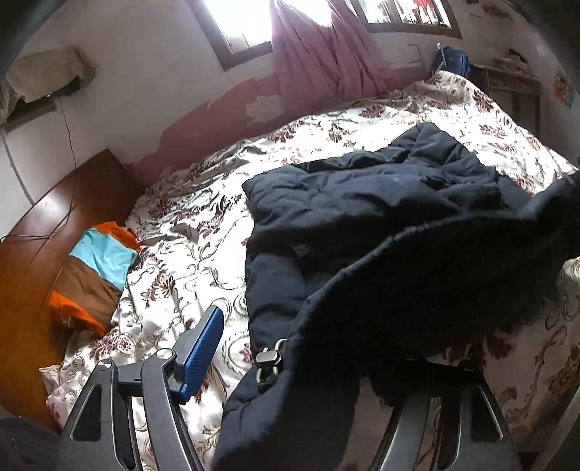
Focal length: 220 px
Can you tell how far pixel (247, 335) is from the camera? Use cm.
25.1 cm
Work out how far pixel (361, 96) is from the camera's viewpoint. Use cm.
100.4 cm
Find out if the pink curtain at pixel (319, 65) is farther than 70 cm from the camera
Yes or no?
yes
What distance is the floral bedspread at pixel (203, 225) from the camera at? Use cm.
58.8 cm
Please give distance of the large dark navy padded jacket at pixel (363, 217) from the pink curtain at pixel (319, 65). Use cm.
114.3 cm
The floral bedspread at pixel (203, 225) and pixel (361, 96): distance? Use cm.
114.1 cm
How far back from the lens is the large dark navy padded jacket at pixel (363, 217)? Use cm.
27.4 cm
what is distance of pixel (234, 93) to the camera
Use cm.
100.4 cm
